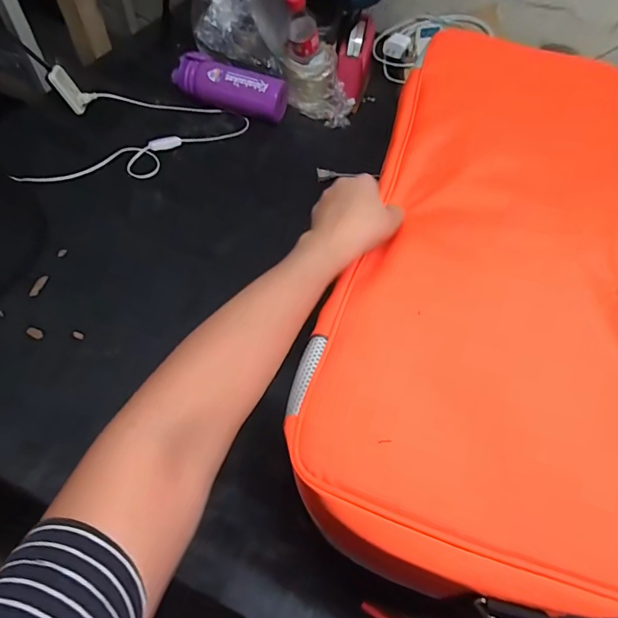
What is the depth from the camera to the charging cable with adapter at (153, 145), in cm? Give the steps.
Edge pixels: (47, 73), (247, 129)
True size parallel to the image plane ≈ 38.2 cm
Apparent size = √((247 - 47)² + (129 - 73)²) = 208 px
Focal length ≈ 420 px
Depth = focal length × true size / apparent size = 420 × 38.2 / 208 = 77.1 cm
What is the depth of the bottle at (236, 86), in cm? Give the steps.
Edge pixels: (173, 69), (286, 107)
True size parallel to the image plane ≈ 23.7 cm
Apparent size = √((286 - 173)² + (107 - 69)²) = 119 px
Depth = focal length × true size / apparent size = 420 × 23.7 / 119 = 83.6 cm
